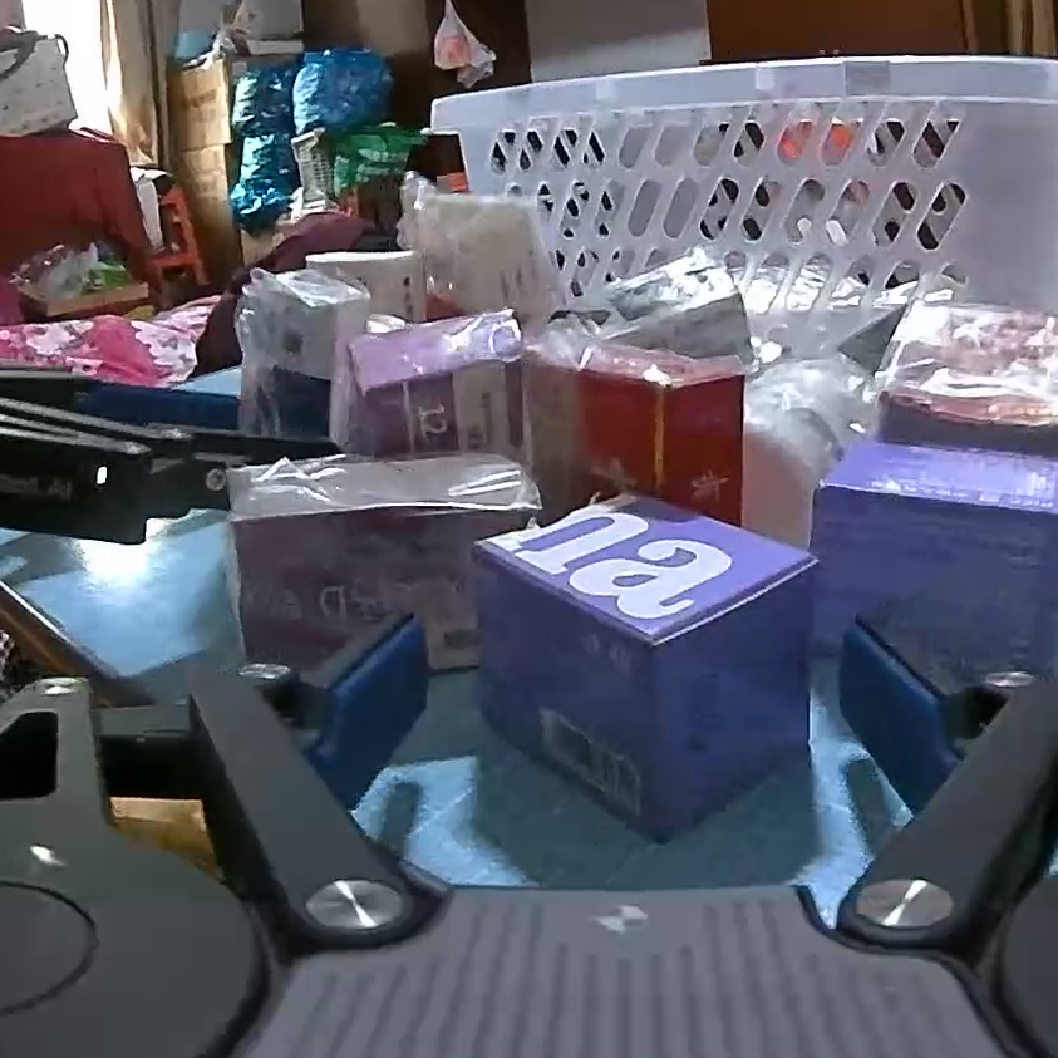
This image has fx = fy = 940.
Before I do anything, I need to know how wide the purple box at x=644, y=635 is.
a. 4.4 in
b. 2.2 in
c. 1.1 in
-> b. 2.2 in
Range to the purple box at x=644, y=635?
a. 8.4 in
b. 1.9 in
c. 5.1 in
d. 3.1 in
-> c. 5.1 in
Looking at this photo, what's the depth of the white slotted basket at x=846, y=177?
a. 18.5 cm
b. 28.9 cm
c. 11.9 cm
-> b. 28.9 cm
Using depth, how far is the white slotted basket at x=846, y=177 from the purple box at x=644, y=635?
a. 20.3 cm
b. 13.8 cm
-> a. 20.3 cm
